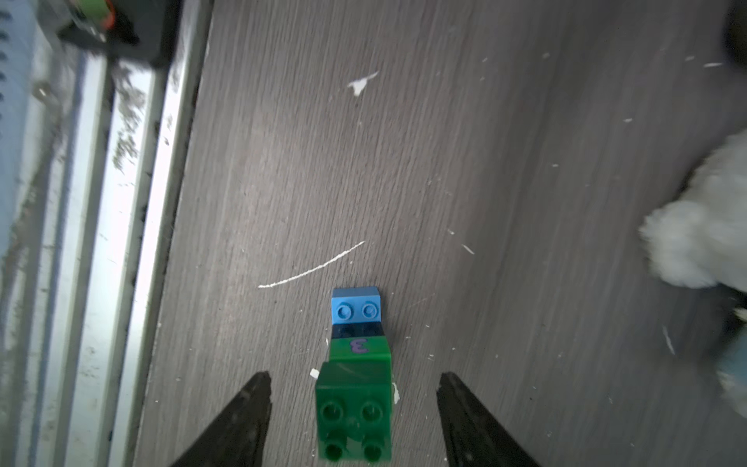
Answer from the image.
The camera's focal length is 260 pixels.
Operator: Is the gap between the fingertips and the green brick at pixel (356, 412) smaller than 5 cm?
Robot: yes
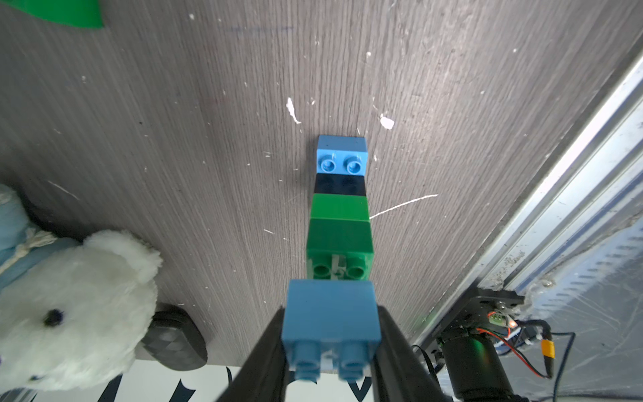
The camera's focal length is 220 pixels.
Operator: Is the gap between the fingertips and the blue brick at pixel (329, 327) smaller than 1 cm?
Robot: no
